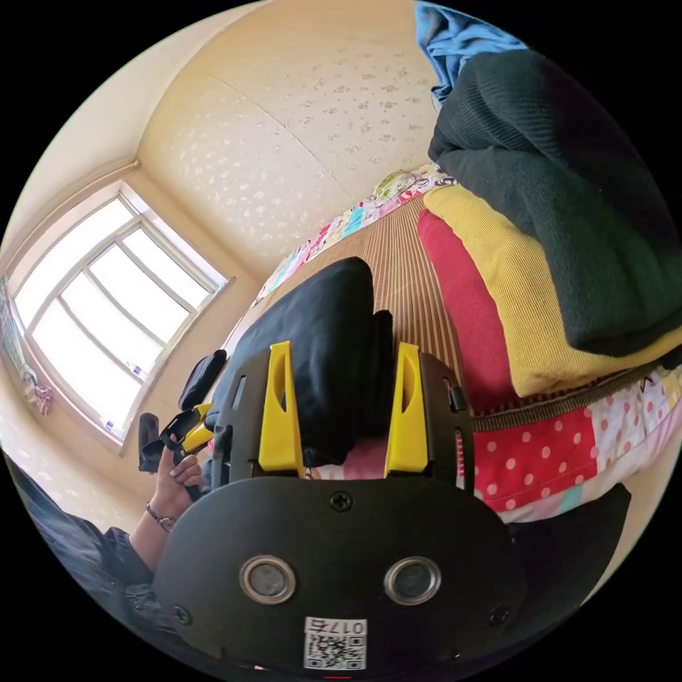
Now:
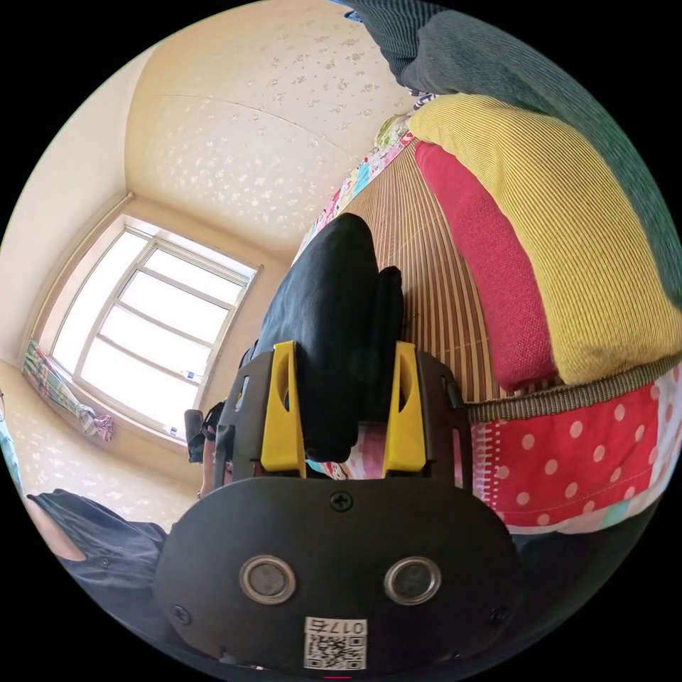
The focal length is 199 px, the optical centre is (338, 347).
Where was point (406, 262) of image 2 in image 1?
[393, 309]
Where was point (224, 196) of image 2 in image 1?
[219, 197]
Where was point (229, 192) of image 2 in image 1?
[226, 195]
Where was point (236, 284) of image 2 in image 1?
[204, 288]
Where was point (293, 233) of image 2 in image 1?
[272, 254]
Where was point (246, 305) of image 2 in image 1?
[210, 313]
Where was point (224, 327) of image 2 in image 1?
[181, 329]
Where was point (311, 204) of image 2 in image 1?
[298, 231]
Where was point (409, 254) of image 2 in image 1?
[396, 303]
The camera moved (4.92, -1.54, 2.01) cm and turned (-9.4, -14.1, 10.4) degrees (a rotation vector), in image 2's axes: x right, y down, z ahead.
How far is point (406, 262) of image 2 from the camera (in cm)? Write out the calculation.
Same point in image 1: (393, 309)
Lens distortion: too large to triangulate
Depth ≈ 23.9 cm
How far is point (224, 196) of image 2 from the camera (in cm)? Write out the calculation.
Same point in image 1: (219, 197)
Lens distortion: too large to triangulate
Depth ≈ 136.2 cm
